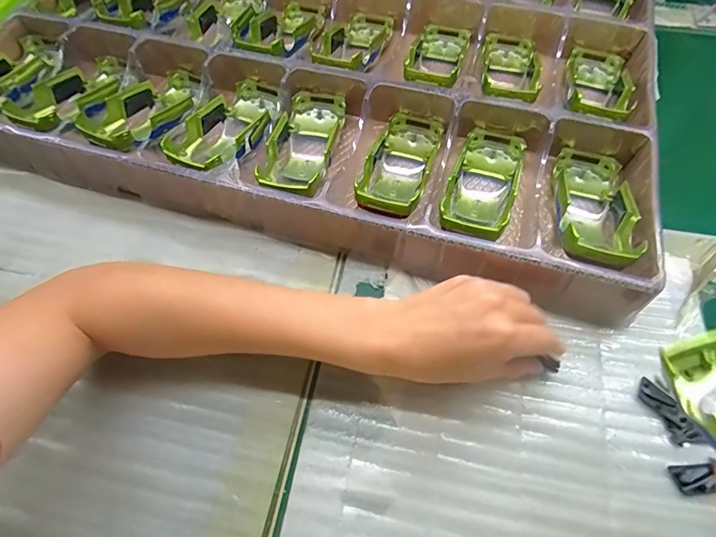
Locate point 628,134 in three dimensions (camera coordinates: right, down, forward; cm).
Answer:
(22.6, -11.2, 33.1)

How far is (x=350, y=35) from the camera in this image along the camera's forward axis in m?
0.455

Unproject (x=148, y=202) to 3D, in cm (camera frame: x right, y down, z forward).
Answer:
(-19.0, -6.0, 36.9)

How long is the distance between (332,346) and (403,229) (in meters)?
0.099

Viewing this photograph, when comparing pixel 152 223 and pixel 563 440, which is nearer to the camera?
pixel 563 440

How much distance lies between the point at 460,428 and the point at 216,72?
1.300ft

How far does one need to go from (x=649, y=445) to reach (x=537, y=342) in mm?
113

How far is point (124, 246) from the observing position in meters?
0.349

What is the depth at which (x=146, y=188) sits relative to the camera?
0.357 metres

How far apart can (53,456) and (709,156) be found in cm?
80.2

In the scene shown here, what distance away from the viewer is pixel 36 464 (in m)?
0.264

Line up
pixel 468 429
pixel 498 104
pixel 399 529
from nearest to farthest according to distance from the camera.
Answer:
pixel 399 529
pixel 468 429
pixel 498 104

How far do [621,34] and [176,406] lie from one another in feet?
1.750

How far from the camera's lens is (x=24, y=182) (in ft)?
1.270

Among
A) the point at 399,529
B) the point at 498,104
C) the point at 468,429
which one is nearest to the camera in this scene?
the point at 399,529

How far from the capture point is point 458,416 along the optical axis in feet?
0.902

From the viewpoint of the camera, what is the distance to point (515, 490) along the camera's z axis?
251 millimetres

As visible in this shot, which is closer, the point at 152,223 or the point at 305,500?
the point at 305,500

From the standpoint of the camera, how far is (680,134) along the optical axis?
0.575 m

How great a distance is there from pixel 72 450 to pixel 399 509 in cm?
21.7

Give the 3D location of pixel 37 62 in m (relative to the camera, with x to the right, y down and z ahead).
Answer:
(-0.339, -0.219, 0.432)

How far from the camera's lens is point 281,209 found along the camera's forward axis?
1.041 ft

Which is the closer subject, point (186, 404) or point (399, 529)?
point (399, 529)
